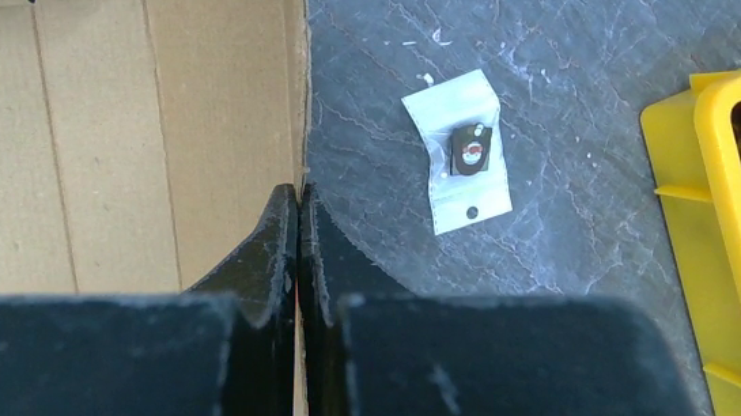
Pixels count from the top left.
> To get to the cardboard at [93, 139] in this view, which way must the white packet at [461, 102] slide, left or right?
Left.
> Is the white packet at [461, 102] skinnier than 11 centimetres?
Yes.
